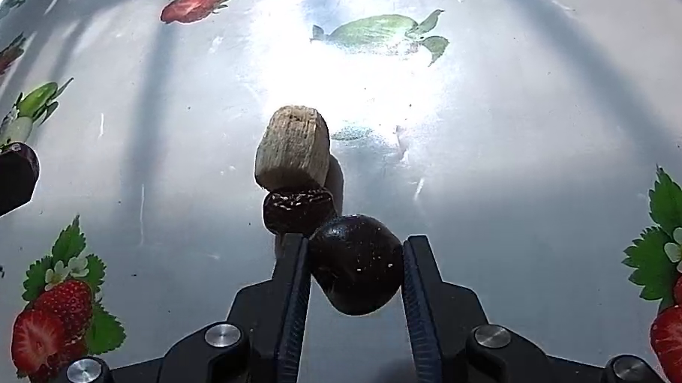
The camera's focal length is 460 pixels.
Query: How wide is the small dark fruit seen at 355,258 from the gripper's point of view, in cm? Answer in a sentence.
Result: The physical width of the small dark fruit seen at 355,258 comes out to 2.4 cm.
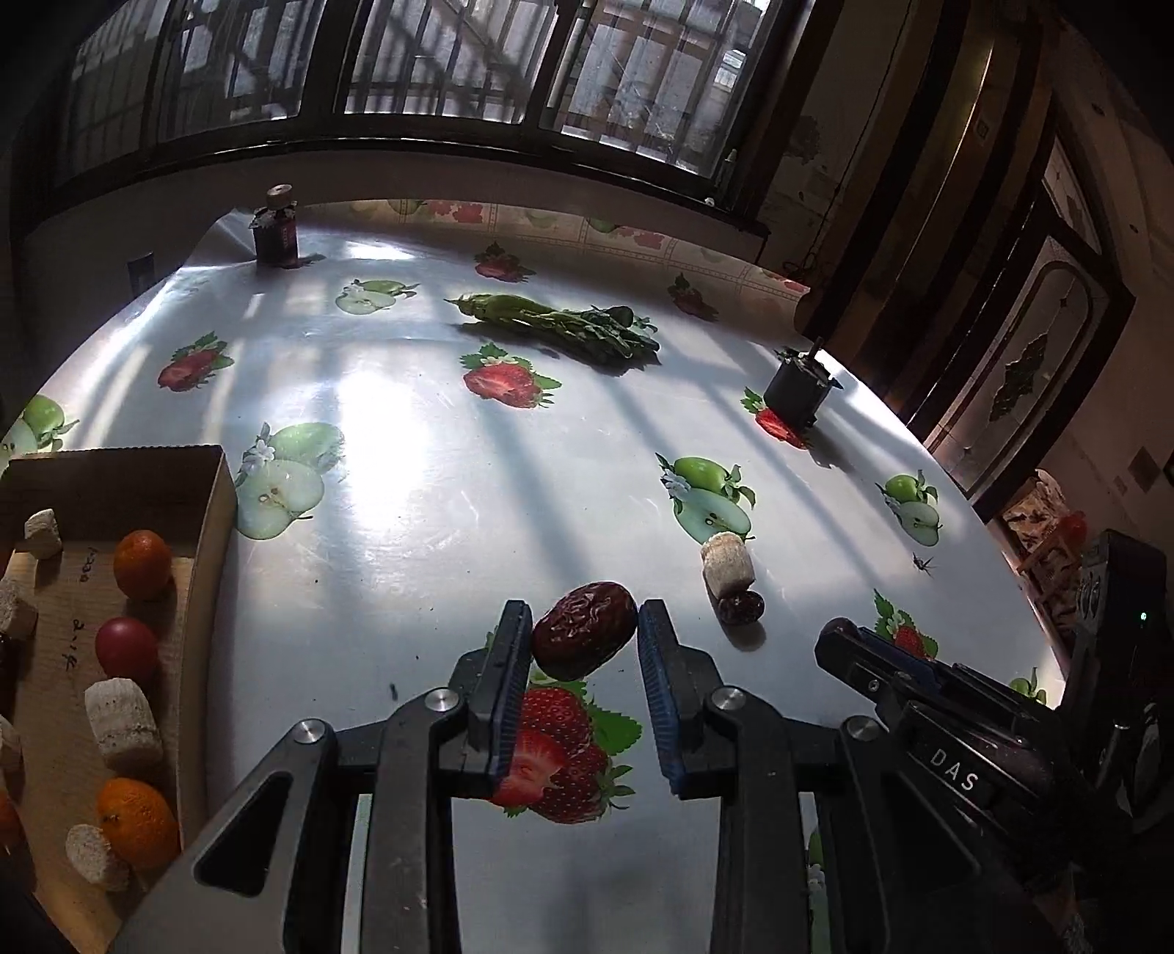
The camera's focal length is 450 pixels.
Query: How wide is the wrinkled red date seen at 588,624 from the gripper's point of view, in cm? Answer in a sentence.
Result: The physical width of the wrinkled red date seen at 588,624 comes out to 2.0 cm.
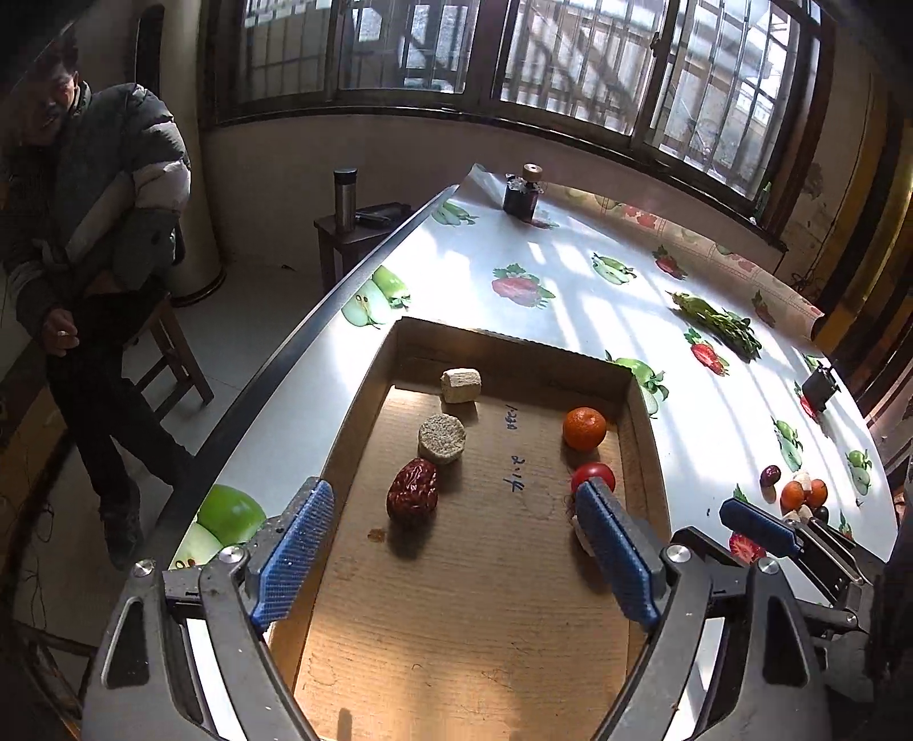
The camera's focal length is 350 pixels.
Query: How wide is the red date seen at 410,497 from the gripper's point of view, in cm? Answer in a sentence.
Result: The physical width of the red date seen at 410,497 comes out to 2.8 cm.
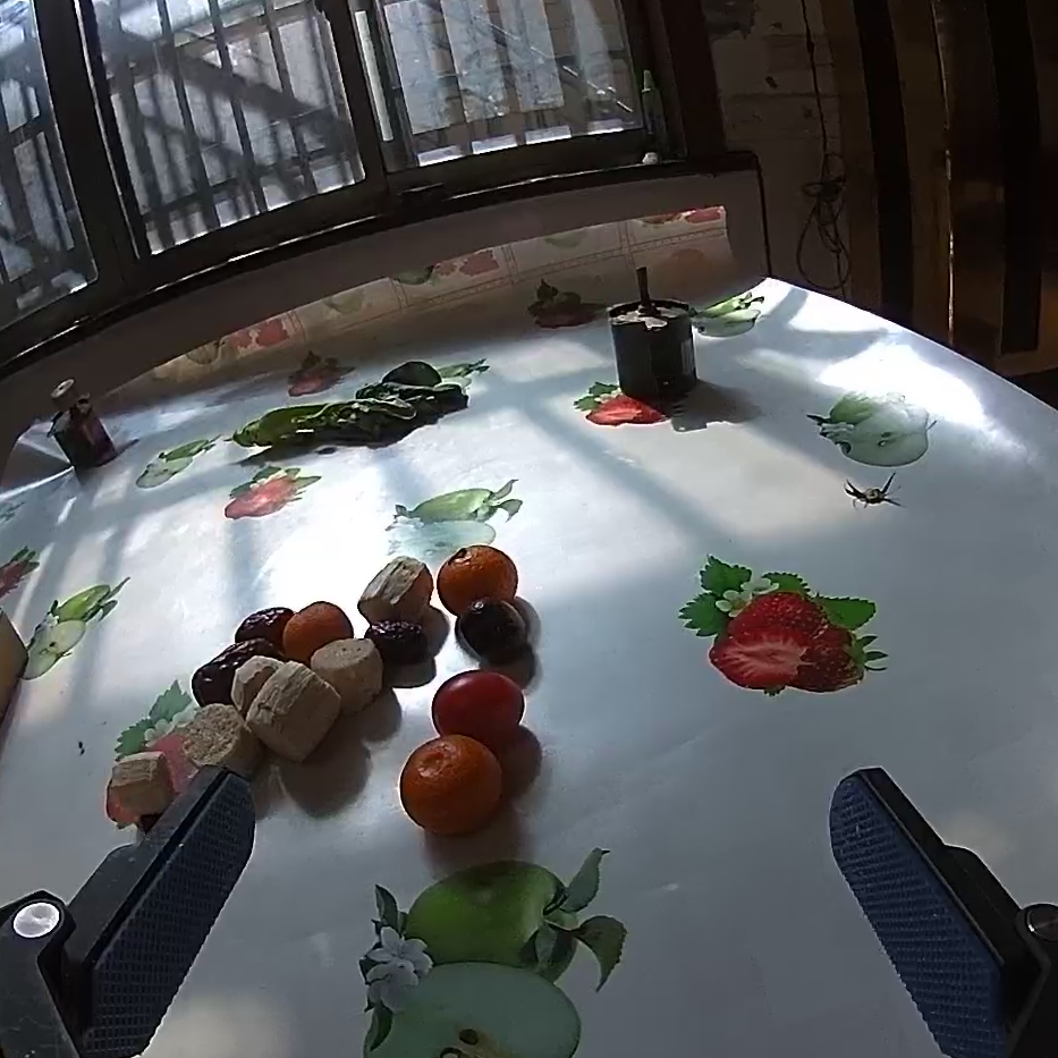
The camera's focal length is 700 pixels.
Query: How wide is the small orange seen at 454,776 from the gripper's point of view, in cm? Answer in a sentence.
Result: The physical width of the small orange seen at 454,776 comes out to 3.3 cm.
